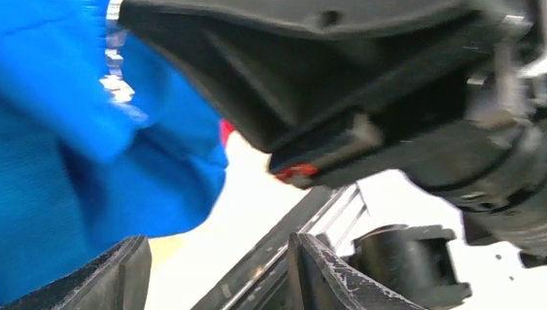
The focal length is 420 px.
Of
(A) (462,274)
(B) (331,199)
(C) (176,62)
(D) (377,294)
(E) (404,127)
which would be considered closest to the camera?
(D) (377,294)

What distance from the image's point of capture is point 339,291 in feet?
0.302

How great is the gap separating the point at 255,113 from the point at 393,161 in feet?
0.187

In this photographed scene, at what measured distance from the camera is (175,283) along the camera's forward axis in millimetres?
302

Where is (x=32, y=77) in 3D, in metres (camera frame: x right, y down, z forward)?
(-0.078, -0.025, 0.130)

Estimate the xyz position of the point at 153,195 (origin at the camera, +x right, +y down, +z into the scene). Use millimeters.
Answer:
(-70, 24, 240)

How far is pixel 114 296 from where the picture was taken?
10.2 cm

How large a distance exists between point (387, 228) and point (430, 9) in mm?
296

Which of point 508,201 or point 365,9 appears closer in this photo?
point 365,9

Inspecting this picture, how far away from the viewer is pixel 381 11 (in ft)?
0.388

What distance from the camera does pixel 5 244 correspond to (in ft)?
0.527

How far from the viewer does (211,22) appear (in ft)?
0.471

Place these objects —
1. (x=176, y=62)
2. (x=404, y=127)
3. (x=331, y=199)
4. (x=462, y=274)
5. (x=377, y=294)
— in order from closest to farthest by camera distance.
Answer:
(x=377, y=294)
(x=404, y=127)
(x=176, y=62)
(x=462, y=274)
(x=331, y=199)

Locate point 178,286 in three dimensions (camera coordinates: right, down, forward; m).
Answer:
(-0.072, 0.098, 0.304)

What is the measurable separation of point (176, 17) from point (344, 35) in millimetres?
60

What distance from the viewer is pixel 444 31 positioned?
11.2 cm

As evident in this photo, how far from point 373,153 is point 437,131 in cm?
2.3

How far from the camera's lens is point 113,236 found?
0.211 metres

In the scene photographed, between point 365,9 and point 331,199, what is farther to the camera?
point 331,199

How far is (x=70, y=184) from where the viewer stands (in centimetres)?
18.2

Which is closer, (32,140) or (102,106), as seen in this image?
(102,106)

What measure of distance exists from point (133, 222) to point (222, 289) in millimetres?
147

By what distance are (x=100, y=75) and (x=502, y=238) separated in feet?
0.587
